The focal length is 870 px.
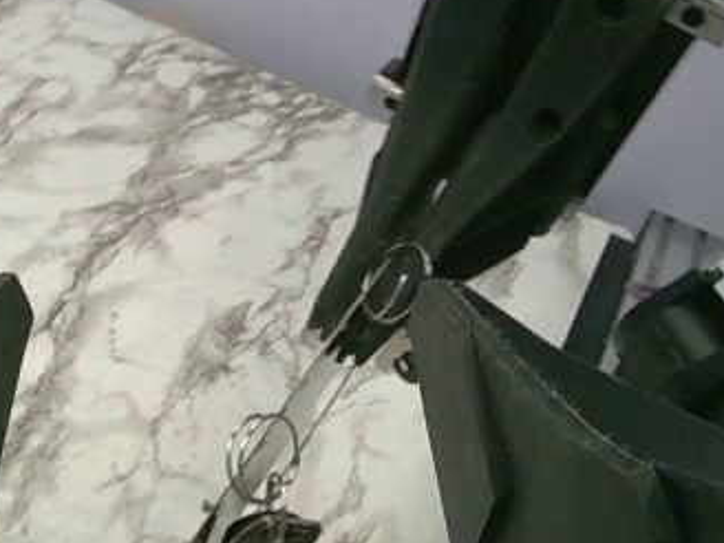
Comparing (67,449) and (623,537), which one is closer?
(623,537)

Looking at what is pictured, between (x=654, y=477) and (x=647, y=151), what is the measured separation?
2.562 ft

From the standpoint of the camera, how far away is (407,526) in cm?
52.9

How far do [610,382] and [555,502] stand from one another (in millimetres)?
19

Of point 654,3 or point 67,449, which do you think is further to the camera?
point 67,449

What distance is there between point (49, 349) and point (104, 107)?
0.294 metres

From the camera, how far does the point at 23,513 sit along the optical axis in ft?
1.540

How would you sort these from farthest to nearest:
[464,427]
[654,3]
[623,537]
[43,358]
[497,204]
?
[43,358], [497,204], [654,3], [464,427], [623,537]

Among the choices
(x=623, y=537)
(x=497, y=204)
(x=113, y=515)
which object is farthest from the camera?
(x=113, y=515)

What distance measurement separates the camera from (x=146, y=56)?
33.32 inches

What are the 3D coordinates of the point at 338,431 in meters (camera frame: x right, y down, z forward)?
(-0.016, 0.101, 0.567)

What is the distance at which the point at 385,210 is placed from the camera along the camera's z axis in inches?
9.33

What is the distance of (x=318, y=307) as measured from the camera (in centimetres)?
24.1

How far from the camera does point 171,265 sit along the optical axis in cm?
63.7

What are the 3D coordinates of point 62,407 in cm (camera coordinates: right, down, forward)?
(-18.5, 8.4, 52.5)

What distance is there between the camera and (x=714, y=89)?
75.1 cm

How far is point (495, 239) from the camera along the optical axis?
10.74 inches

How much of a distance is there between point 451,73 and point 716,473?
17.2cm

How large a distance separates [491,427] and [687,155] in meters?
0.743

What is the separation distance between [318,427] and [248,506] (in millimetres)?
336

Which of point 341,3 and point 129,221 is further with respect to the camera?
point 341,3

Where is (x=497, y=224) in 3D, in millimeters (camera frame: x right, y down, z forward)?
(40, -15, 269)

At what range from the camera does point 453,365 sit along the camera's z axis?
129 mm
